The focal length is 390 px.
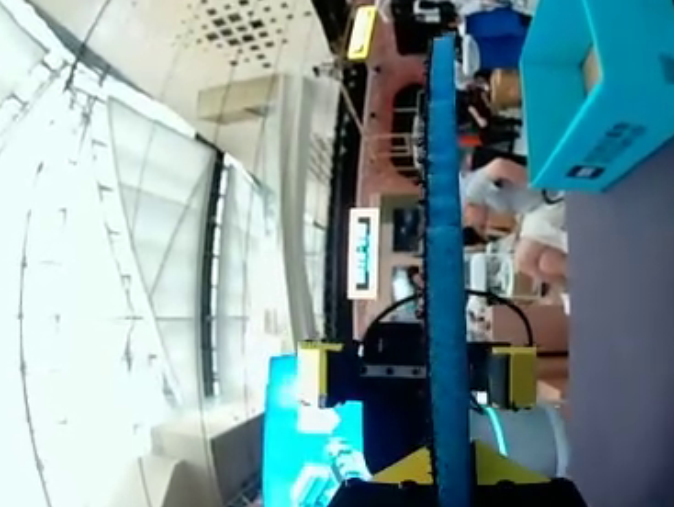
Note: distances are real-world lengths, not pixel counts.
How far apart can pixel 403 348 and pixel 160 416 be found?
5300mm

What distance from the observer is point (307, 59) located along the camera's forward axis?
6.500 meters

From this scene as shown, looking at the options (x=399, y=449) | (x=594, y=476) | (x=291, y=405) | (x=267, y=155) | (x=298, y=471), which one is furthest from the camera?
(x=267, y=155)

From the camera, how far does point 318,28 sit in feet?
19.971

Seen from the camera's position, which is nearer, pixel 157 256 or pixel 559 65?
pixel 559 65

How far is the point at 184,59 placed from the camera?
558.5 cm

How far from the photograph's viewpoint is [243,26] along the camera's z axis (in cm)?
560.7

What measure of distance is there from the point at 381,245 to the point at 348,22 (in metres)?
4.090

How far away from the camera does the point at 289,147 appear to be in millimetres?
6469

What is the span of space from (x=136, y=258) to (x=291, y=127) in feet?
10.793

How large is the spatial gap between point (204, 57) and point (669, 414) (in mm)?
7287

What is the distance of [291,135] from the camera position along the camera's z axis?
6446mm

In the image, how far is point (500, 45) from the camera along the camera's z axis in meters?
2.889

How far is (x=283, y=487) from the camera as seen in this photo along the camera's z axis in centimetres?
138.1

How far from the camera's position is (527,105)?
645 millimetres

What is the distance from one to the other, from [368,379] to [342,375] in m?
0.016

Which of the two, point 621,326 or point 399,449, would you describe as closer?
point 399,449

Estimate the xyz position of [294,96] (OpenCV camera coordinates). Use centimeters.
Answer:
(-87.9, -270.5, 639.2)

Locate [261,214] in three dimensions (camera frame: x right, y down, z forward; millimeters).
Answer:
(-1284, -666, 6424)

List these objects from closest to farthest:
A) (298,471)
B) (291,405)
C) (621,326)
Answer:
(621,326)
(298,471)
(291,405)

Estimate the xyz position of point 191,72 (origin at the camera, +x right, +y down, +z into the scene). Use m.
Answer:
(-2.666, -3.027, 5.786)

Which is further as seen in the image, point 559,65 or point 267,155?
point 267,155

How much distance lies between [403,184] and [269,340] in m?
3.638
